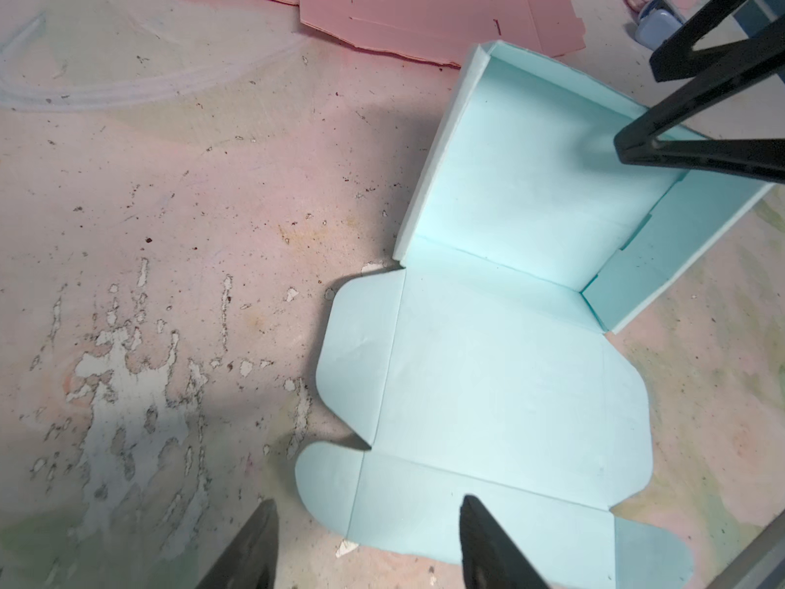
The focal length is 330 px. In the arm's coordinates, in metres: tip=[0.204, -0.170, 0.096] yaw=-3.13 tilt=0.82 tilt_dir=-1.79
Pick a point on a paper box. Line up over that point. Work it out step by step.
Paper box: at (472, 371)
Where the gripper would land: (326, 482)
Offset right in the picture ≈ 0.087 m
Offset up in the picture ≈ 0.055 m
Picture right, in the arm's axes = (cos(yaw), sin(yaw)) = (cos(-3.13), sin(-3.13)) = (-1.000, -0.012)
Picture up, in the arm's axes = (-sin(yaw), cos(yaw)) = (0.012, -1.000)
Move = offset right * picture right + offset up * picture up = 0.087 * (-1.000, -0.012) + 0.055 * (0.012, -1.000) = (-0.086, -0.056) m
New position = tip + move = (0.204, -0.170) + (-0.086, -0.056) = (0.118, -0.226) m
Length of the move = sqrt((-0.086)^2 + (-0.056)^2) = 0.103 m
Lined up to begin with (within 0.02 m)? 0.103 >= 0.02, so no
